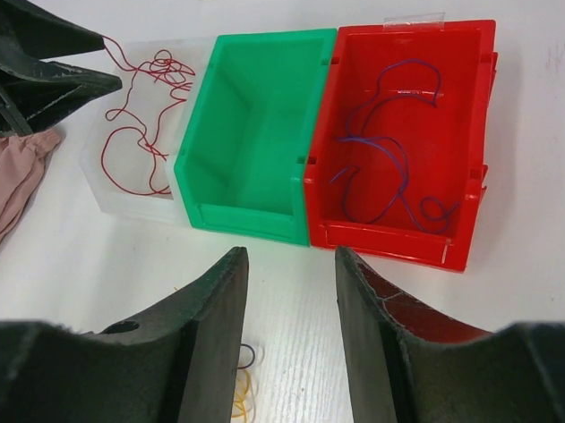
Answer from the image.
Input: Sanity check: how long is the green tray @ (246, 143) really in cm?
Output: 18.1
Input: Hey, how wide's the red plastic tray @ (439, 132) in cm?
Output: 11.8
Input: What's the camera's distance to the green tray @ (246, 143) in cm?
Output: 41.0
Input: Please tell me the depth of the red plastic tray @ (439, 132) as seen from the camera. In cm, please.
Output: 34.3
